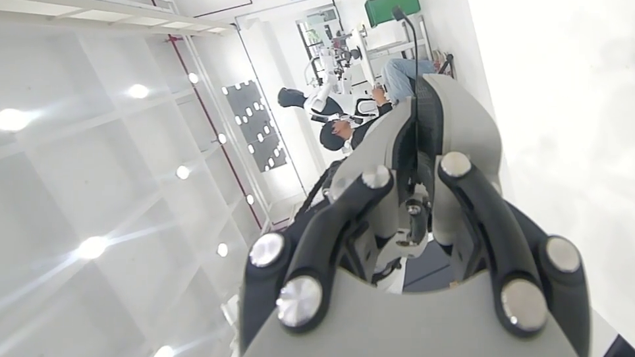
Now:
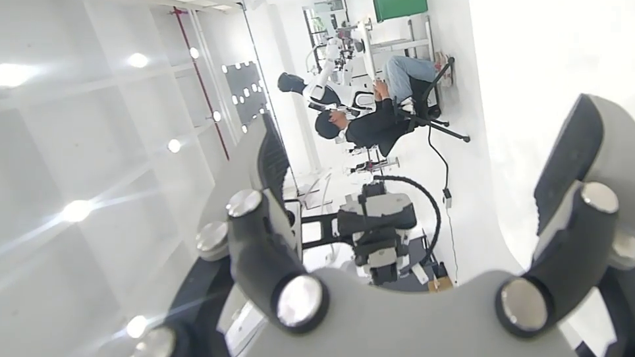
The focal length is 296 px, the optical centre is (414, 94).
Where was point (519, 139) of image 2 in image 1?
[535, 133]
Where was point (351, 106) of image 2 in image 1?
[354, 114]
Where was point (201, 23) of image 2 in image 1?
[197, 47]
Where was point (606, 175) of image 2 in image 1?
moved
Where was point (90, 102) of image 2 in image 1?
[95, 138]
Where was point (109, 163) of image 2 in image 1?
[120, 197]
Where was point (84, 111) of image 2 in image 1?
[90, 148]
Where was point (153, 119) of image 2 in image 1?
[159, 148]
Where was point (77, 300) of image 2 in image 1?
[102, 337]
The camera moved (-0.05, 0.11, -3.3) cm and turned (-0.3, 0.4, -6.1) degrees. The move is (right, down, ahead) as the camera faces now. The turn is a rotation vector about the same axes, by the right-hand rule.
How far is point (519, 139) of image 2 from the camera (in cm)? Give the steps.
In image 1: (535, 133)
Lens distortion: small
With the camera's turn undone = (535, 133) rotated by (0.3, -0.4, 6.1) degrees = (528, 144)
Disparity in x = 528 - 519 = 9 px, too small to triangulate
Depth ~ 40.7 cm
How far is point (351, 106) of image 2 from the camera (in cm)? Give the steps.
In image 1: (354, 114)
Lens distortion: small
With the camera's turn undone = (354, 114) rotated by (0.3, -0.4, 6.1) degrees = (350, 106)
Disparity in x = 350 - 351 = -1 px, too small to triangulate
Depth ~ 284.5 cm
